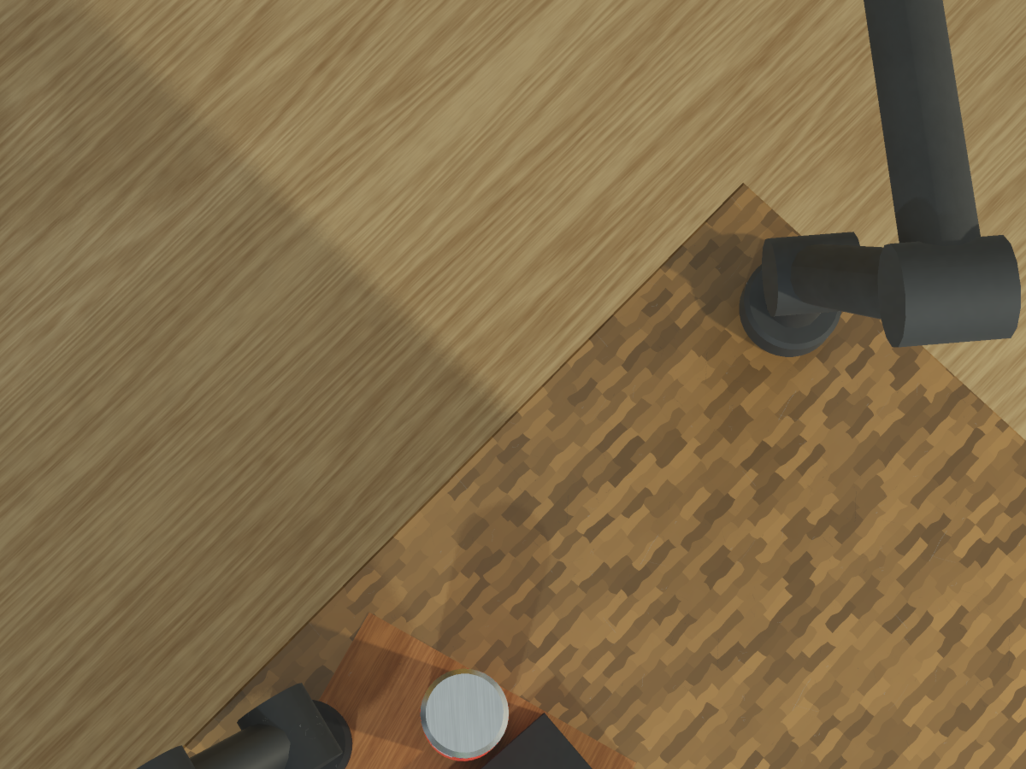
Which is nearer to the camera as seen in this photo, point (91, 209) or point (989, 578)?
point (989, 578)

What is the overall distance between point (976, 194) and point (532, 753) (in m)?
1.298

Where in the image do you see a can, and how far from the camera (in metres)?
(464, 714), 1.394 metres

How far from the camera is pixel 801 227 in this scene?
2474 millimetres

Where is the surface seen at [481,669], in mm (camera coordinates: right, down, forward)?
(-25, 232, 1524)

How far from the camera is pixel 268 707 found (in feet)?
4.242

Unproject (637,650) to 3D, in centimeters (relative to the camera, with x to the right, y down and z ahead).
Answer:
(10.2, 21.8, 153.1)

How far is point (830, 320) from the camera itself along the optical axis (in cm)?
156.1

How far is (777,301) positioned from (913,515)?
240 millimetres

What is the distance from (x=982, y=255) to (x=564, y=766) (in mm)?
586

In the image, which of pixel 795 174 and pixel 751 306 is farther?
pixel 795 174

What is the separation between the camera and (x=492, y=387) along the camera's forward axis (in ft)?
7.918

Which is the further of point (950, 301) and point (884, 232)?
point (884, 232)

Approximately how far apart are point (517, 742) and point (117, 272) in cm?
116.1

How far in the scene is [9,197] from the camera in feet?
8.023

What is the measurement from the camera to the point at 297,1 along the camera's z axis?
2.518 metres

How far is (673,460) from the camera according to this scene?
5.138 feet

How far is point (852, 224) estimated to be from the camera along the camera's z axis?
8.129 ft
